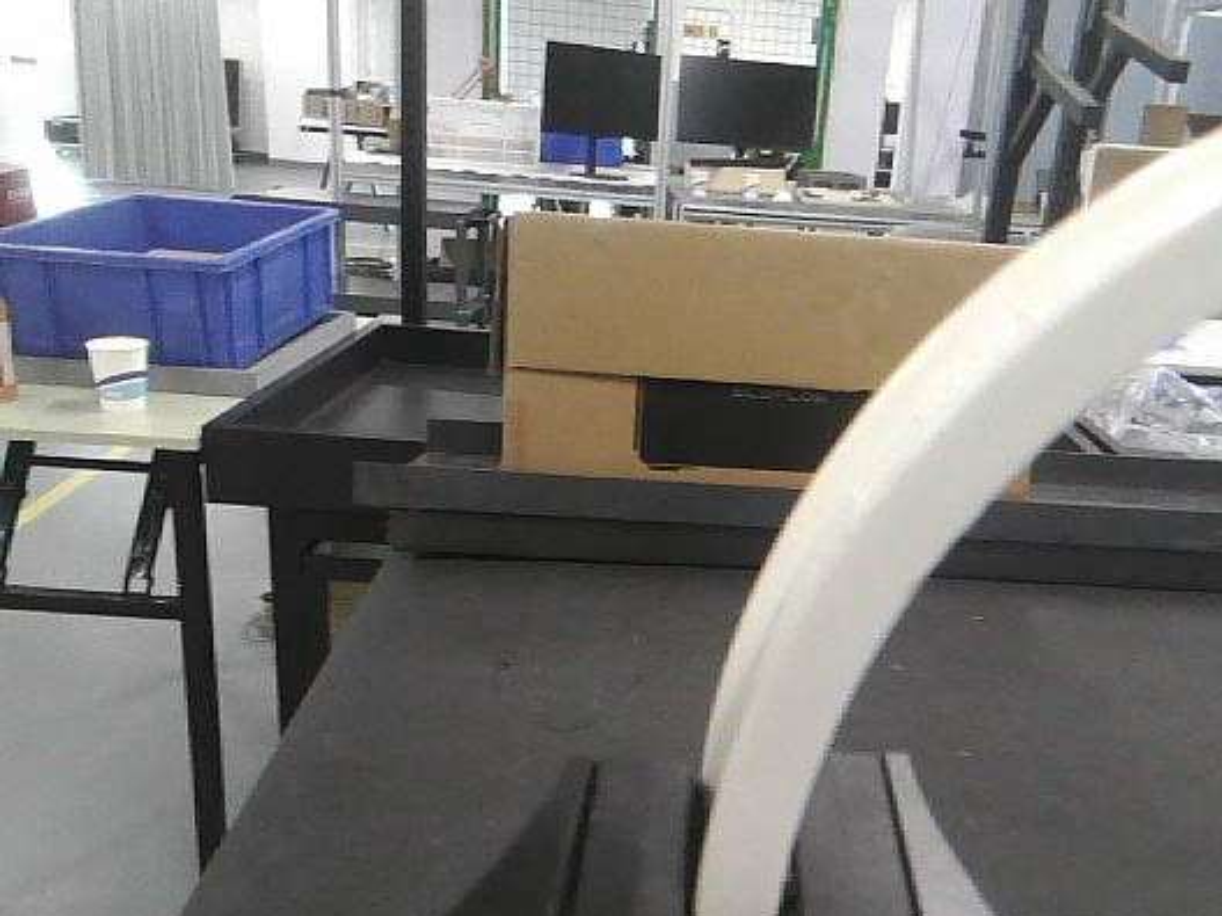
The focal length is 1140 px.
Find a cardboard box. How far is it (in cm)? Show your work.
Pixel: (703, 353)
Edges: (744, 482), (762, 230)
Size in pixels = sqrt((762 - 744)^2 + (482 - 230)^2) = 253 px
Physical size: about 20.7 cm
Depth = focal length * physical size / size in pixels = 1140 * 20.7 / 253 = 93.3 cm
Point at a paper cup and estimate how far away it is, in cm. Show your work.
Pixel: (117, 358)
Edges: (117, 337), (117, 409)
Size in pixels = 409 - 337 = 72 px
Physical size: about 8.6 cm
Depth = focal length * physical size / size in pixels = 1140 * 8.6 / 72 = 136.2 cm
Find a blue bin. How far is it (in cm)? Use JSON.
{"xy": [219, 279], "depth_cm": 140.9}
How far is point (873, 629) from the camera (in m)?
0.086
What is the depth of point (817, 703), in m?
0.086
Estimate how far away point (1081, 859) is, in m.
0.641
